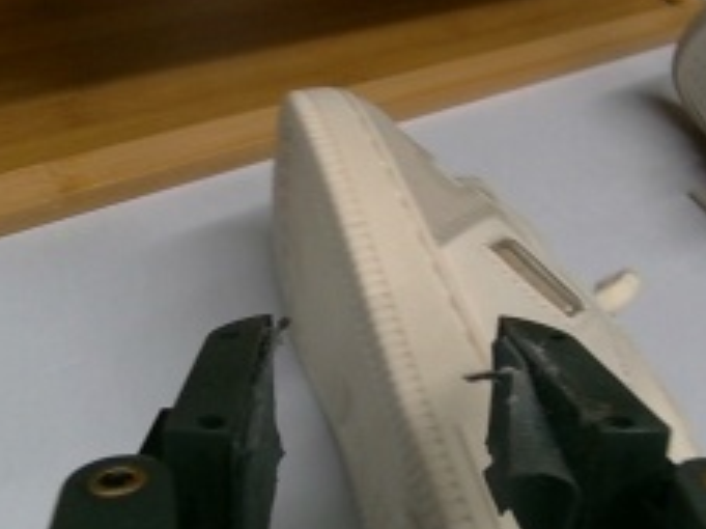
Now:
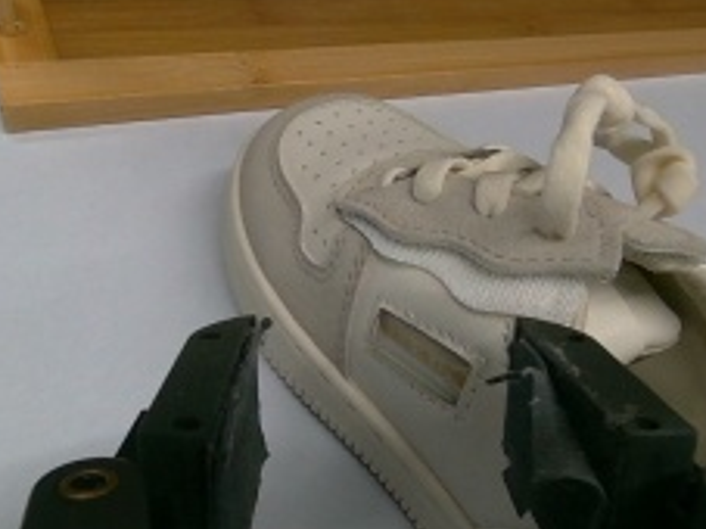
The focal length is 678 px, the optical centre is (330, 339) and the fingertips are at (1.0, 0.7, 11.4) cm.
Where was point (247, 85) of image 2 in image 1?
[55, 196]
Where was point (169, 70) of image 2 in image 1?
out of view
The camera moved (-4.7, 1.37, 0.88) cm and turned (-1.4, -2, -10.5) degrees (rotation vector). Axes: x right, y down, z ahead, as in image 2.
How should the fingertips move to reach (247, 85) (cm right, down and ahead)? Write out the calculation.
In image 1: (55, 196)
Lens distortion: small
Without the rotation = (55, 196) rotated by (1.4, 2, 10.5) degrees = (112, 135)
Shift in x = 112 - 247 = -135 px
Pixels from centre = 112 - 330 = -218 px
Depth = (focal length * move right - pixels from centre * move ahead) / shift = (678 * (-4.7) - (-218) * 0.88) / (-135) = (-3186.6 - (-191.84)) / (-135) = -2994.76 / (-135) = 22.2 cm
Right of the camera = (x - centre x) * depth / focal length = (247 - 330) * 22.2 / 678 = -2.7 cm
Down from the camera = (y - centre y) * depth / focal length = (85 - 339) * 22.2 / 678 = -8.3 cm
Offset = (right, down, depth) - fingertips = (-2.7, -8.3, 22.2) - (1.0, 0.7, 11.4) = (-3.7, -9.0, 10.8) cm
Between the fingers? no
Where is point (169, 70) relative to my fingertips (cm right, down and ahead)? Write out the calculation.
In image 1: out of view, so can't triangulate
Estimated depth ≈ 21.9 cm
Right of the camera = (x - centre x) * depth / focal length = (169 - 330) * 21.9 / 678 = -5.2 cm
Down from the camera = (y - centre y) * depth / focal length = (70 - 339) * 21.9 / 678 = -8.7 cm
Offset = (right, down, depth) - fingertips = (-5.2, -8.7, 21.9) - (1.0, 0.7, 11.4) = (-6.2, -9.4, 10.5) cm
Between the fingers? no
